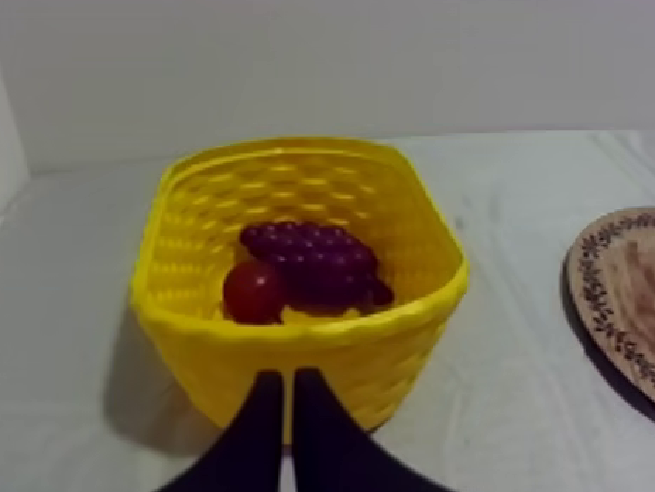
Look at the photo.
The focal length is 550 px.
camera depth of the spot at pixel [10, 255] = 0.508 metres
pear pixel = not in this picture
measured depth of the spot at pixel [326, 178] = 0.443 metres
yellow basket pixel = [225, 358]
